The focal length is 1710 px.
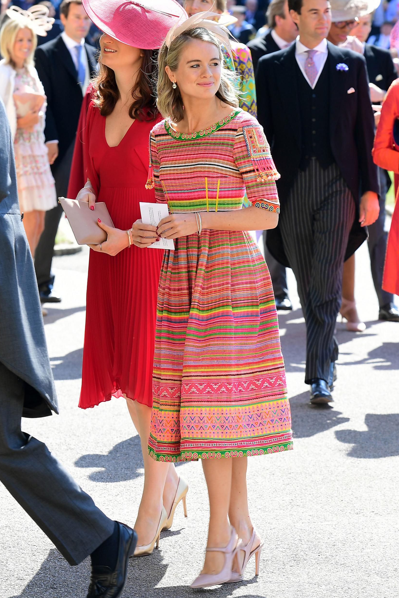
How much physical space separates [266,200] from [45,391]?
4.09ft

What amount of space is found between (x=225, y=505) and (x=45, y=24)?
1075 centimetres

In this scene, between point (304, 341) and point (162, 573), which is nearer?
point (162, 573)

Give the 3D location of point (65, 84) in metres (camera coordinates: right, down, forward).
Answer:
(-1.29, -2.06, 16.40)

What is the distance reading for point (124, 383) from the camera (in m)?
7.14

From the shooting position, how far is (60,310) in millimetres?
16111

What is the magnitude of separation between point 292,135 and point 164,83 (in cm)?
414

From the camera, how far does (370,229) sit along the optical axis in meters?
14.8

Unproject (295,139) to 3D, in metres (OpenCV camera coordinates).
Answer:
(0.59, -0.98, 10.55)

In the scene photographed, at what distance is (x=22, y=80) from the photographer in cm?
1558

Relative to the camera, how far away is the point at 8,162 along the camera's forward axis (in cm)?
539

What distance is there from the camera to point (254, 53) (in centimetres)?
1469

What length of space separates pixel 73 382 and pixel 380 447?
3.23 meters

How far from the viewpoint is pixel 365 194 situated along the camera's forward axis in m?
10.6

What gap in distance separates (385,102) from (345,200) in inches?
25.3

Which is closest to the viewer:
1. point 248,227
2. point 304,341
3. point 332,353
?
point 248,227

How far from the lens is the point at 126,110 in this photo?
720cm

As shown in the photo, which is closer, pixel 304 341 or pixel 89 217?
pixel 89 217

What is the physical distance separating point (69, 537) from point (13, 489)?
25cm

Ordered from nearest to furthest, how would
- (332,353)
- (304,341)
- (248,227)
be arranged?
(248,227), (332,353), (304,341)

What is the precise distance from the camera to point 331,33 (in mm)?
12783

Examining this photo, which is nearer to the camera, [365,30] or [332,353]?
[332,353]

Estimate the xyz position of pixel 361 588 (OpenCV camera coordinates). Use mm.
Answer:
(585, 1046, 6161)
